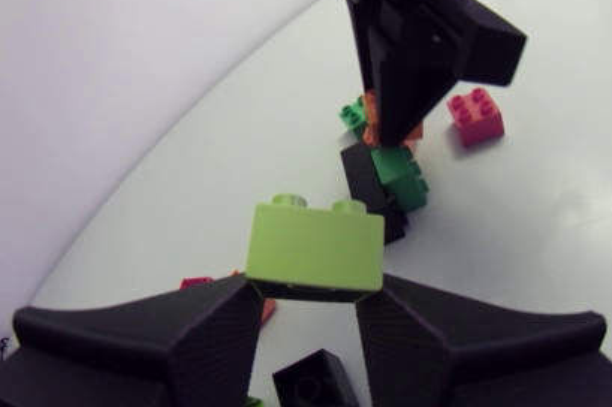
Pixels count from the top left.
Q1. Along the viewing direction, how far away is the lime-green brick? Report lengths in inches. A rough figure will do. Digits only.
A1. 3

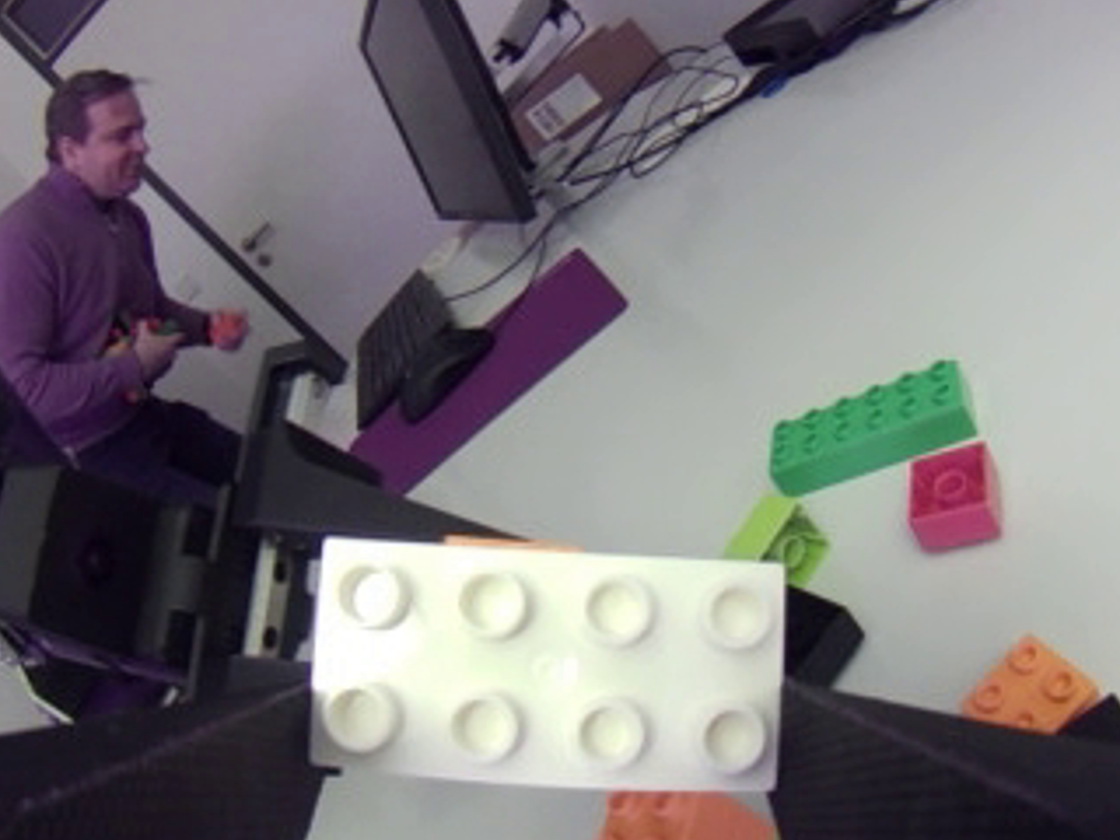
Q2. Along the viewing direction, how far away is the white brick? Report lengths in inches. A rough figure will do. Digits only.
A2. 4

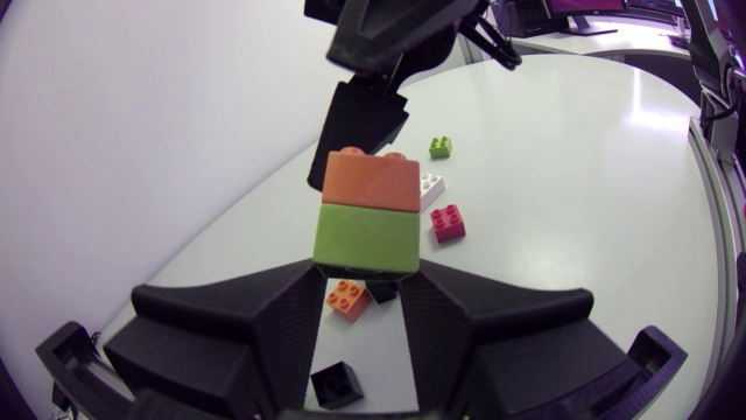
Q3. Along the viewing direction, how far away is the lime green brick near (x=367, y=237)? Report lengths in inches. A rough figure will do. Digits only.
A3. 3

